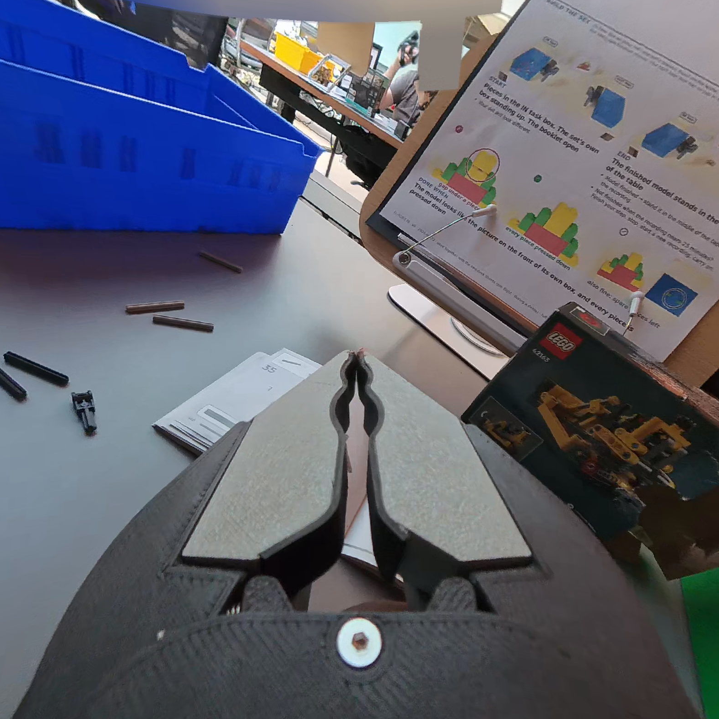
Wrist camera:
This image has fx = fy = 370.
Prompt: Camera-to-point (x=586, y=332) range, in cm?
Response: 24.8 centimeters

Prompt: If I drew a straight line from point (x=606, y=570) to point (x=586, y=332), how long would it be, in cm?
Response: 22.3 centimeters

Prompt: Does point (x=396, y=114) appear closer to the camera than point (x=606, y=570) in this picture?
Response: no

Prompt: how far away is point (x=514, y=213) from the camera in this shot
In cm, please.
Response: 35.0 centimeters

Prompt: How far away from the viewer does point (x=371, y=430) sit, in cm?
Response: 11.4 centimeters

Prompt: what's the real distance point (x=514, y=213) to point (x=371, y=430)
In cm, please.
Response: 31.3 centimeters

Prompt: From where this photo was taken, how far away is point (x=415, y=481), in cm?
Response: 7.7 centimeters

